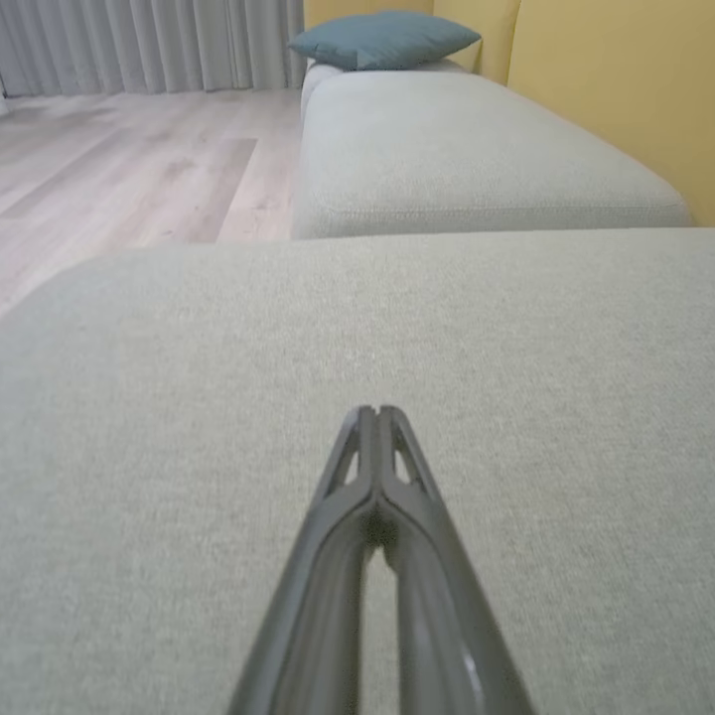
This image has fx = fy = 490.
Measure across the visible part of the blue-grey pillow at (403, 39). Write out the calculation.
Actual size ≈ 64.4 cm
Endpoints: (290, 43), (479, 37)
Size in the image = √((479 - 290)² + (43 - 37)²) = 189 px
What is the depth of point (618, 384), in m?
0.276
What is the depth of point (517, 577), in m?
0.198
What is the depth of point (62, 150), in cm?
208.5
